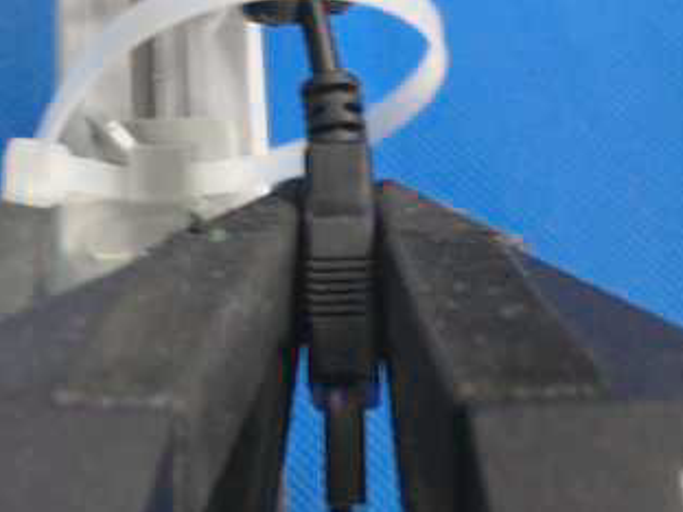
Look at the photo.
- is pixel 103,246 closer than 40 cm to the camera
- Yes.
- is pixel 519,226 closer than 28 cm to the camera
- Yes.
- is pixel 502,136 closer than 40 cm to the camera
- Yes.
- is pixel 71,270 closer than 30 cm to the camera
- Yes.
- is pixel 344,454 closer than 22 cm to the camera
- Yes.
